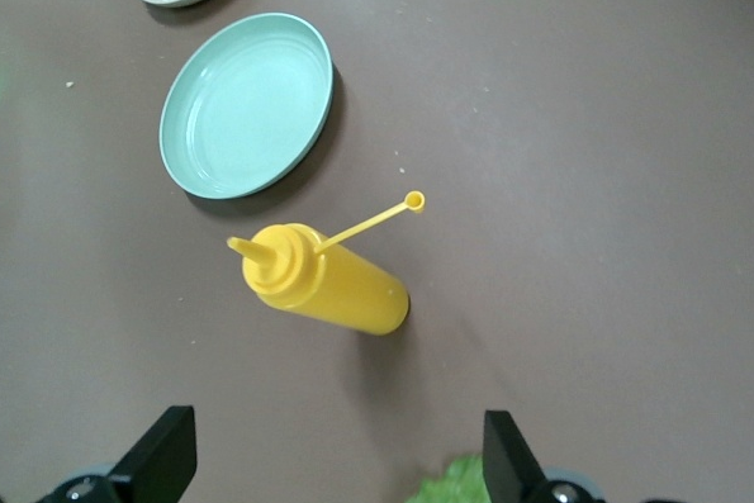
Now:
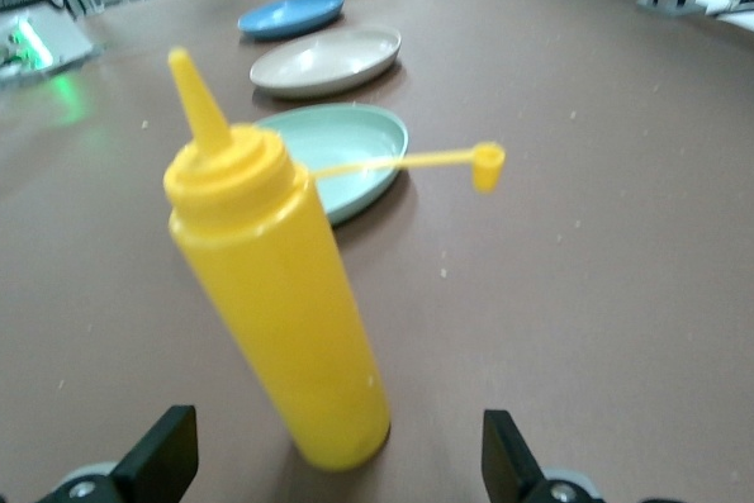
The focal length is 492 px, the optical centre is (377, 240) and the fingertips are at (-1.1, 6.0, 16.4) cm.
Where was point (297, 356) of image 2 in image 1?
[351, 312]
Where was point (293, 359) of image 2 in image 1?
[349, 314]
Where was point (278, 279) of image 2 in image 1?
[329, 297]
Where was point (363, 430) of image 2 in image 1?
[395, 313]
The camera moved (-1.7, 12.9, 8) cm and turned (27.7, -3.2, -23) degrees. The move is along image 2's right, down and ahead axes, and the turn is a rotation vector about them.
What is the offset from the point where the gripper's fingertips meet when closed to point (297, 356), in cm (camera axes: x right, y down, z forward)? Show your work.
Same point in image 1: (351, 312)
Lens distortion: small
Without the rotation = (351, 312) rotated by (-27.7, 3.2, 23) degrees = (290, 574)
Parallax in y = 574 - 356 = 218 px
Pixels from centre = 574 - 240 = 334 px
Depth = (focal length * move down - pixels from centre * move ahead) / parallax = (492 * 12.9 - 334 * 8) / 218 = (6346.8 - 2672) / 218 = 3674.8 / 218 = 16.9 cm
Right of the camera = (x - centre x) * depth / focal length = (297 - 377) * 16.9 / 492 = -2.7 cm
Down from the camera = (y - centre y) * depth / focal length = (356 - 240) * 16.9 / 492 = 4.0 cm
Offset = (right, down, depth) - fingertips = (-2.7, 4.0, 16.9) - (-1.1, 6.0, 16.4) = (-1.6, -2.0, 0.5) cm
Is that point where the fingertips would close? no
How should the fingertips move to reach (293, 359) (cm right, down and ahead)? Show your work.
Same point in image 1: (349, 314)
Lens distortion: small
Without the rotation = (349, 314) rotated by (-27.7, 3.2, 23) degrees = (286, 575)
Parallax in y = 575 - 359 = 216 px
Pixels from centre = 575 - 240 = 335 px
Depth = (focal length * move down - pixels from centre * move ahead) / parallax = (492 * 12.9 - 335 * 8) / 216 = (6346.8 - 2680) / 216 = 3666.8 / 216 = 17.0 cm
Right of the camera = (x - centre x) * depth / focal length = (293 - 377) * 17.0 / 492 = -2.9 cm
Down from the camera = (y - centre y) * depth / focal length = (359 - 240) * 17.0 / 492 = 4.1 cm
Offset = (right, down, depth) - fingertips = (-2.9, 4.1, 17.0) - (-1.1, 6.0, 16.4) = (-1.8, -1.9, 0.6) cm
Is that point where the fingertips would close? maybe
